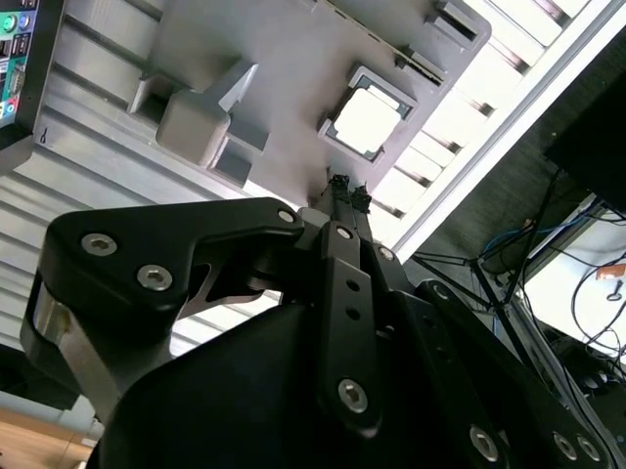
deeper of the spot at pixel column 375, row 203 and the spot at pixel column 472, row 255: The spot at pixel column 472, row 255.
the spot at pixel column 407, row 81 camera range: 30.6 cm.
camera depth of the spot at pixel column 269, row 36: 29.2 cm.
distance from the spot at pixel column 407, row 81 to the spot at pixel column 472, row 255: 129.9 cm.
